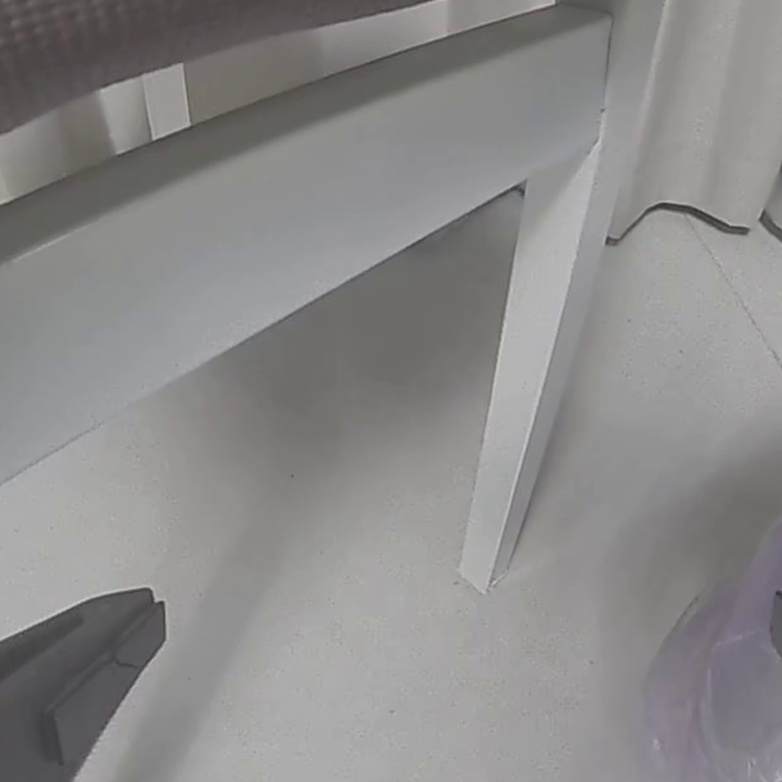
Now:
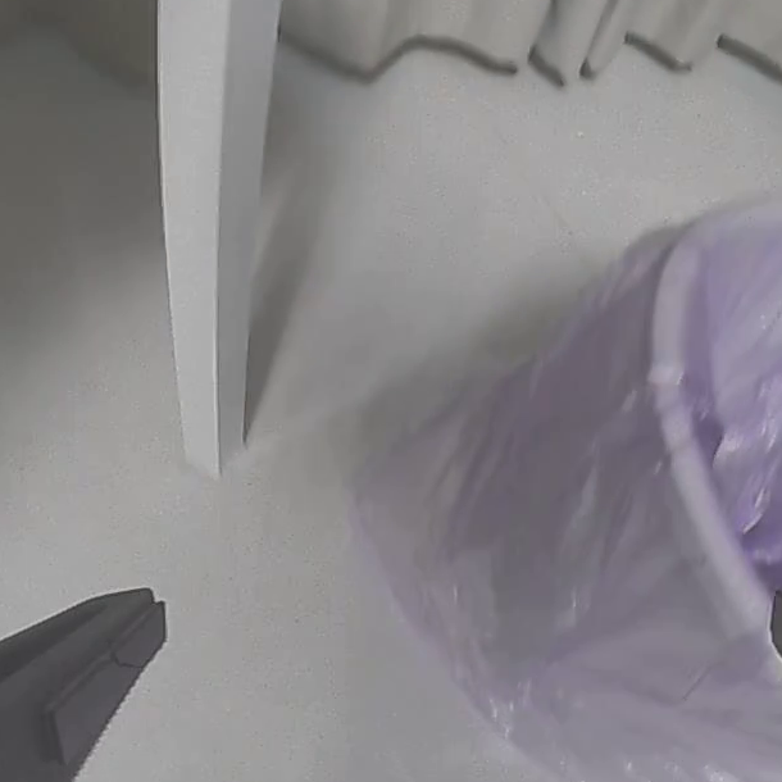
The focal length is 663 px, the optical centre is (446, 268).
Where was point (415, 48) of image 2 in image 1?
[656, 212]
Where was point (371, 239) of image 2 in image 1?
[619, 392]
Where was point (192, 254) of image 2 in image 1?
[510, 430]
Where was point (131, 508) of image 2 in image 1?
[412, 611]
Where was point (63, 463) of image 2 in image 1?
[358, 569]
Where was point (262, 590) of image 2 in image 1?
[515, 690]
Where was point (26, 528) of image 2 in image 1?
[324, 619]
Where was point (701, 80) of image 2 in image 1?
out of view
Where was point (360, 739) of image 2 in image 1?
out of view
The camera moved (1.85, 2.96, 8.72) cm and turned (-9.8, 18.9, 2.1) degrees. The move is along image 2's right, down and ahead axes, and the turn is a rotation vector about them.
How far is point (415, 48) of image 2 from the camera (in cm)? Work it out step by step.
In image 1: (656, 212)
Lens distortion: small
With the camera's turn undone = (656, 212) rotated by (9.8, -18.9, -2.1) degrees = (429, 96)
Parallax in y = 96 - 48 = 48 px
Pixels from centre = 96 - 268 = -172 px
Depth = (focal length * move down - pixels from centre * move ahead) / parallax = (663 * 2.96 - (-172) * 8.72) / 48 = (1962.48 - (-1499.84)) / 48 = 3462.32 / 48 = 72.1 cm
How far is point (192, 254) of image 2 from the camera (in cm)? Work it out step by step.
In image 1: (510, 430)
Lens distortion: too large to triangulate
Estimated depth: about 23.0 cm
